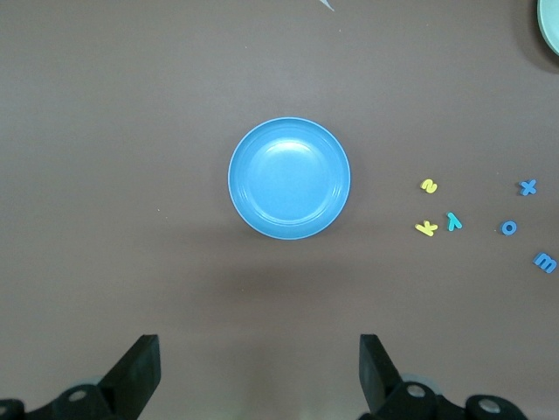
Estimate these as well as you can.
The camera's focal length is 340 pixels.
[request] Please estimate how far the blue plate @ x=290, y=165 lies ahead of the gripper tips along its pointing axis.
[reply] That'd be 40 centimeters.
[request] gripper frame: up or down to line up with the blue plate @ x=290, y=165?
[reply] Go up.
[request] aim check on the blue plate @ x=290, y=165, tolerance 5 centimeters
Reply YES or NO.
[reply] NO
